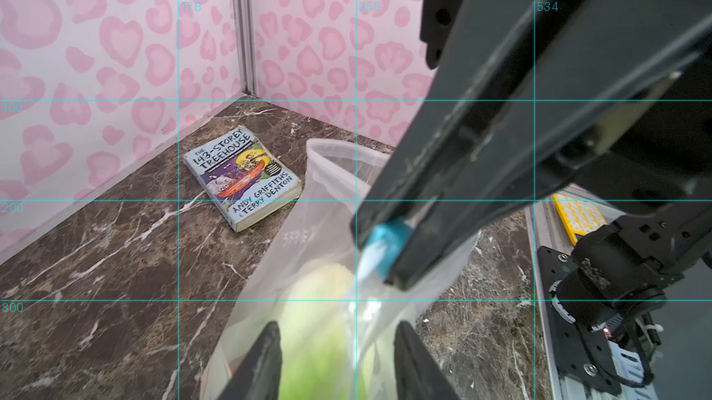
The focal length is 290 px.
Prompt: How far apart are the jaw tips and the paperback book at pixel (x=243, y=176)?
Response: Around 0.448 metres

